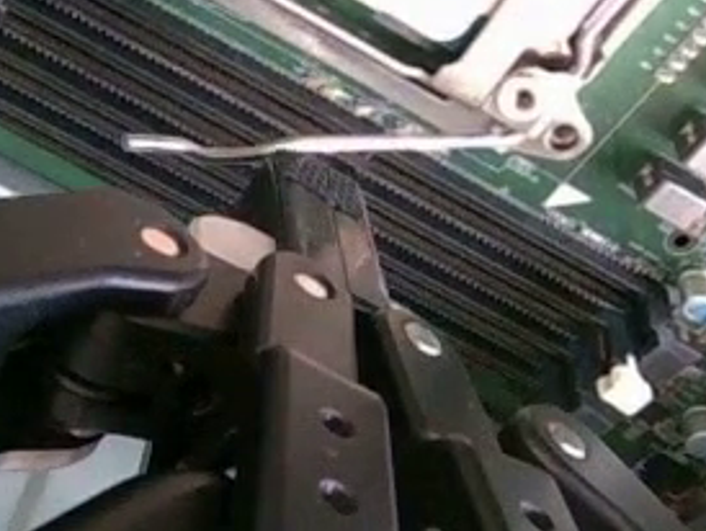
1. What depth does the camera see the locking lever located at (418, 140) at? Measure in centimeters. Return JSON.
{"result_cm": 18.6}
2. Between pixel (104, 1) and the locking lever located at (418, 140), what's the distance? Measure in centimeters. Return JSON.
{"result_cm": 6.0}
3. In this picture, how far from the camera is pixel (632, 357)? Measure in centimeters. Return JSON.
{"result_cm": 20.0}
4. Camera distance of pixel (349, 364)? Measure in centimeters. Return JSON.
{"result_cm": 11.3}
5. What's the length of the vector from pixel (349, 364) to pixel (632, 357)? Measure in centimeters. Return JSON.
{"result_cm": 10.1}
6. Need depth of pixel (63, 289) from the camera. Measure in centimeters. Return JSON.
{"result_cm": 9.8}
